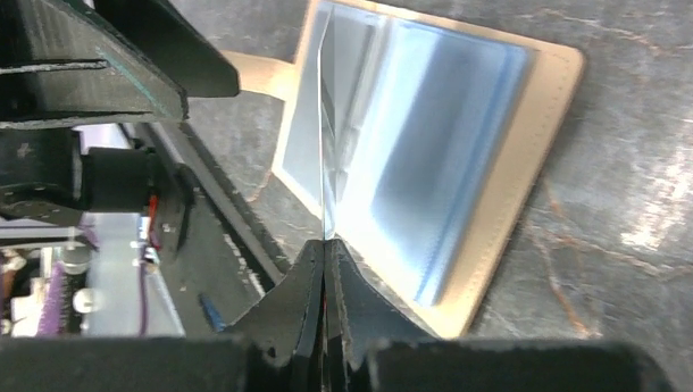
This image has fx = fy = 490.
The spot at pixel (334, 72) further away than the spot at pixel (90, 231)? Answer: No
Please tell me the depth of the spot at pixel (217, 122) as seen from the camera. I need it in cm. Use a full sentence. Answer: Judging by eye, the spot at pixel (217, 122) is 37.3 centimetres from the camera.
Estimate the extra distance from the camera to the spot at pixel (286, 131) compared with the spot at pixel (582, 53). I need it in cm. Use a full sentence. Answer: Relative to the spot at pixel (582, 53), the spot at pixel (286, 131) is further back by 13.7 centimetres.
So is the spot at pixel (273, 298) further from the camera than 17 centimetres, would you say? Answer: No
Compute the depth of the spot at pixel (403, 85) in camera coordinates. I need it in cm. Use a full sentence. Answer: The spot at pixel (403, 85) is at a depth of 19.6 centimetres.
